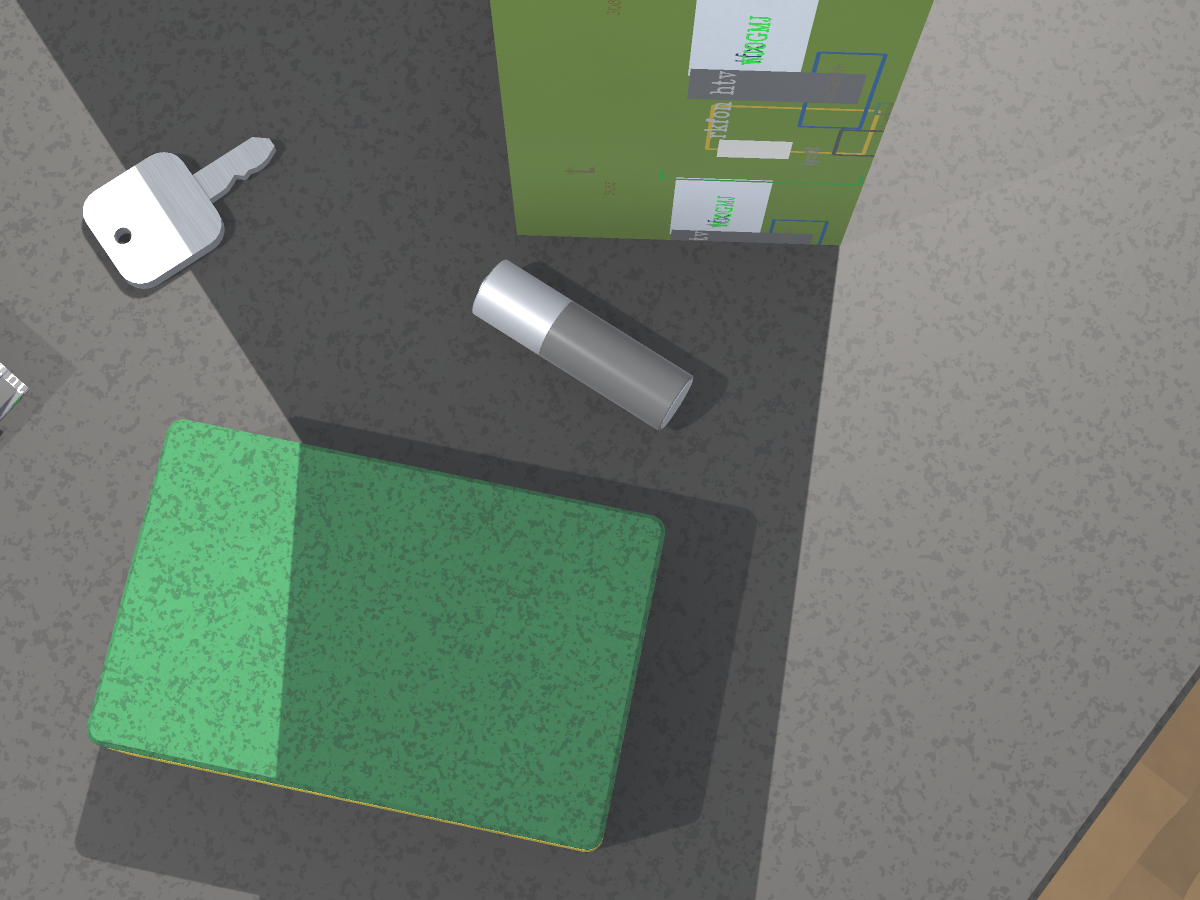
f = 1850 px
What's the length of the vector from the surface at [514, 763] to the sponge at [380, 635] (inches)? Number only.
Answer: 1.5
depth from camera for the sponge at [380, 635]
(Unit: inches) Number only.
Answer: 14.7
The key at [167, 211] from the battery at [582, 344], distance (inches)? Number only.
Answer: 4.0
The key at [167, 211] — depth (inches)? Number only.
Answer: 16.6
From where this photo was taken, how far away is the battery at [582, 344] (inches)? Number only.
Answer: 15.9
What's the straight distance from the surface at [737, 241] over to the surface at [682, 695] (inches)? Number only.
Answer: 4.1
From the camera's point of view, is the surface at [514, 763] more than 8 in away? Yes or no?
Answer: Yes.
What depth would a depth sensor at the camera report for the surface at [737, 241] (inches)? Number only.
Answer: 16.6
